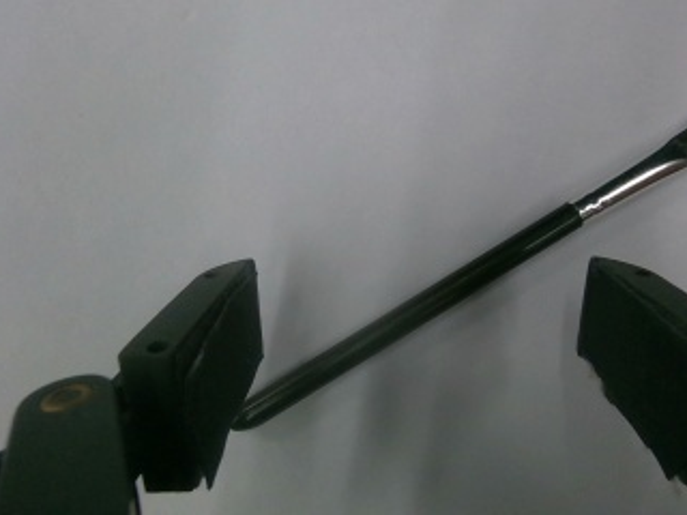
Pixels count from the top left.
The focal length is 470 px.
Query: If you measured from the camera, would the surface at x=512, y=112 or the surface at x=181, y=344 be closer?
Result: Pretty sure it's the surface at x=181, y=344.
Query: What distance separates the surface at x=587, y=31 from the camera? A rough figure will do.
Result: 124 millimetres.
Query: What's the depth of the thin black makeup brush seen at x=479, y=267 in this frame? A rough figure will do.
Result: Maybe 118 millimetres.
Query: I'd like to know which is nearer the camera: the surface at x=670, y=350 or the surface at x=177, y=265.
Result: The closer one is the surface at x=670, y=350.
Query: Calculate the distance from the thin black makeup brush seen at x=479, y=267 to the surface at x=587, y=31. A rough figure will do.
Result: Somewhere around 73 millimetres.
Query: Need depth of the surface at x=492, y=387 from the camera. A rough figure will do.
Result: The camera is 120 millimetres from the surface at x=492, y=387.
